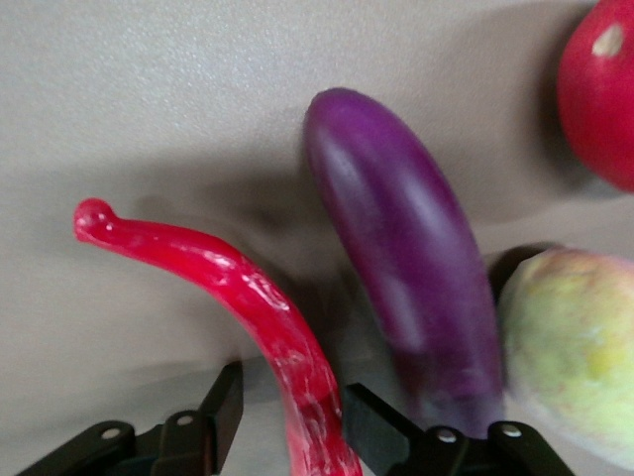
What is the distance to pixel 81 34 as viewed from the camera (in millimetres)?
113

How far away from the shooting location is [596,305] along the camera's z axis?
0.377 ft

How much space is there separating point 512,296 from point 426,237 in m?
0.05

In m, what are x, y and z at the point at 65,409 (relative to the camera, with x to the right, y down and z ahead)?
(-0.096, 0.063, 0.144)

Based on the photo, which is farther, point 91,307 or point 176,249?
point 91,307

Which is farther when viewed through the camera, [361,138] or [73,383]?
[73,383]

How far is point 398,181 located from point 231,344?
0.09 meters

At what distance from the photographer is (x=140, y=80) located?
119 mm

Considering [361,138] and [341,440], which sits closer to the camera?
[361,138]

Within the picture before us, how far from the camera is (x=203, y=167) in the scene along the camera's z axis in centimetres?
12.9

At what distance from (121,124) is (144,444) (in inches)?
3.84

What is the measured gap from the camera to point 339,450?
0.14 m

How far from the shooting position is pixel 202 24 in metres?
0.12

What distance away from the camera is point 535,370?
0.413 feet

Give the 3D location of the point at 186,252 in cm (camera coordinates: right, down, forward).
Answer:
(-4.0, 0.3, 11.4)

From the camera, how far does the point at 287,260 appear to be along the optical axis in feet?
0.47

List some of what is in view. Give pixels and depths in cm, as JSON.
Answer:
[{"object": "red chili pepper", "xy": [247, 308], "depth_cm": 12.1}]
